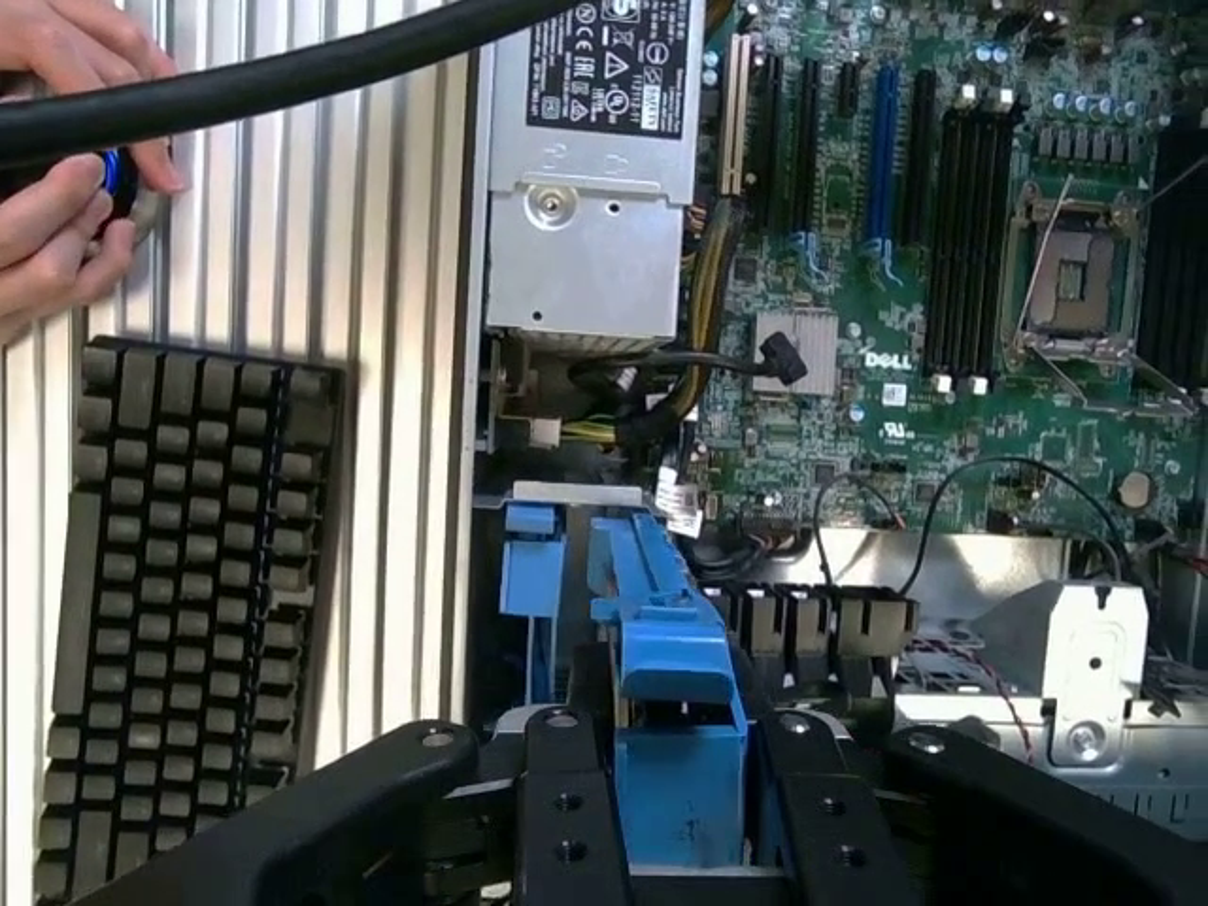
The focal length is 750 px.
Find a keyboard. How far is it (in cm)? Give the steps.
Location: (180, 604)
Endpoints: (60, 617), (306, 640)
Size in pixels = sqrt((306 - 60)^2 + (640 - 617)^2) = 247 px
True size ≈ 12.2 cm
Depth = focal length * true size / size in pixels = 750 * 12.2 / 247 = 37.0 cm
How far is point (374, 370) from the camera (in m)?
0.404
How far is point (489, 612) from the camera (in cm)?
28.6
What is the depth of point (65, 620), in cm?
37.1
